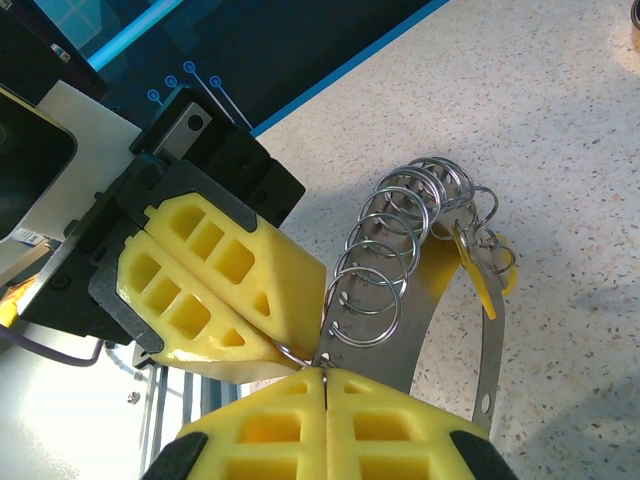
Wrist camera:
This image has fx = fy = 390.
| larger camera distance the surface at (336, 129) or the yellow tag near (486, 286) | the surface at (336, 129) |
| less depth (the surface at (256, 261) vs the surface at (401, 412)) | the surface at (401, 412) |
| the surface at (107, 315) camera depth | 6 inches |
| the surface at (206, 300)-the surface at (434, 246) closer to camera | the surface at (206, 300) |
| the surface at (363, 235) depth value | 5 inches |
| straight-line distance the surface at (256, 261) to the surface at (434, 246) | 3 inches |
